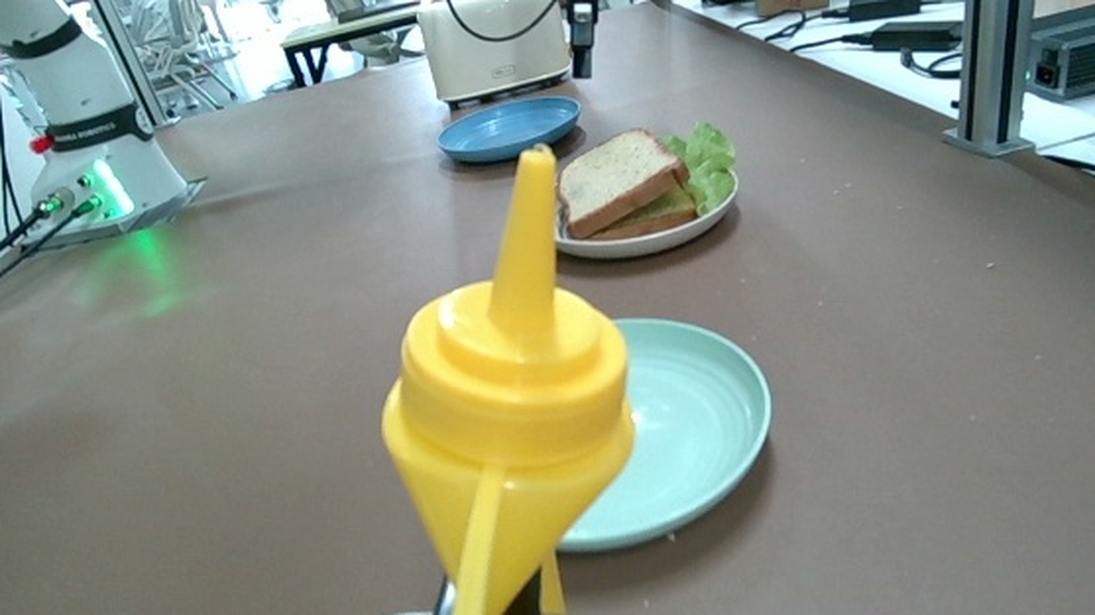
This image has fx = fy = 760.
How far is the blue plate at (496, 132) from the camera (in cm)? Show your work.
Physical size ≈ 19.7 cm
Edge pixels: (445, 151), (578, 107)
Size in the image = √((578 − 445)² + (151 − 107)²) = 140 px
Depth = focal length × physical size / size in the image = 760 × 19.7 / 140 = 106.9 cm
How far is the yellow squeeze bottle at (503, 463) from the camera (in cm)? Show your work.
Physical size ≈ 4.0 cm
Edge pixels: (401, 472), (628, 453)
Size in the image = √((628 − 401)² + (472 − 453)²) = 228 px
Depth = focal length × physical size / size in the image = 760 × 4.0 / 228 = 13.3 cm
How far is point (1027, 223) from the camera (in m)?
0.583
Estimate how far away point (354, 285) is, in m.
0.742
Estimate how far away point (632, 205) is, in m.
0.670
